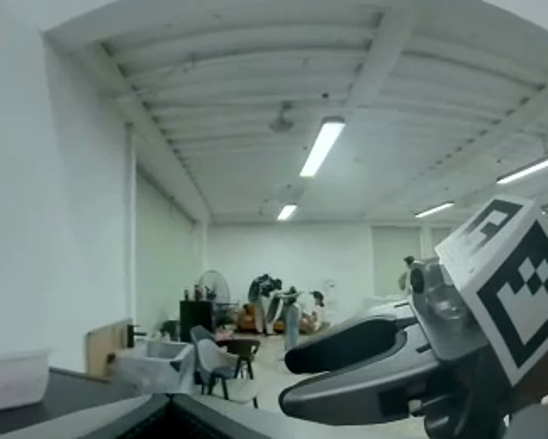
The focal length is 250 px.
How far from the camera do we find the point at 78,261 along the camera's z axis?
1.045m

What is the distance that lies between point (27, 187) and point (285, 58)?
1769mm

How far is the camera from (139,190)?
2.246 m

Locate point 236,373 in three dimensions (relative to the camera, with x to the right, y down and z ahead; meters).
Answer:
(-0.226, 1.248, 1.853)

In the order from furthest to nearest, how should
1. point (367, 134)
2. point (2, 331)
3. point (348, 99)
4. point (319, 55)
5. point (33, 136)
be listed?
point (367, 134), point (348, 99), point (319, 55), point (33, 136), point (2, 331)

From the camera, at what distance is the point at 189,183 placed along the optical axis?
3.491 meters

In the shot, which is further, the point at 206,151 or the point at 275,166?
the point at 275,166

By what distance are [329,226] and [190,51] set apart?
3.657 meters

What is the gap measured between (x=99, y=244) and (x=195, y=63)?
1.407 m

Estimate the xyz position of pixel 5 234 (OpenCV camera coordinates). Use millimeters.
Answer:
(-959, 11, 588)

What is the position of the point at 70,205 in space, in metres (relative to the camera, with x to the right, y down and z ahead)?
(-1.011, -0.113, 1.024)

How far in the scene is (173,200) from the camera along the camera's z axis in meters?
3.396

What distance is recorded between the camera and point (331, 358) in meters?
0.213

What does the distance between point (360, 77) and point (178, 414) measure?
229.5 centimetres

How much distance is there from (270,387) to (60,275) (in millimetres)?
2542

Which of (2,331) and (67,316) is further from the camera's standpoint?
(67,316)

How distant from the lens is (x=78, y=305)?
3.274ft

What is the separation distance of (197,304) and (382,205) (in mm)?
3577

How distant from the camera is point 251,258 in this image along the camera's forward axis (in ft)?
13.848

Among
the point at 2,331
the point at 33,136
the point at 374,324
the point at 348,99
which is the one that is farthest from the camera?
the point at 348,99

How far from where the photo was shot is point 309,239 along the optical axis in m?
4.511

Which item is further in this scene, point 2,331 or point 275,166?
point 275,166

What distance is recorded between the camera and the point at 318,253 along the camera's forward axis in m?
4.442
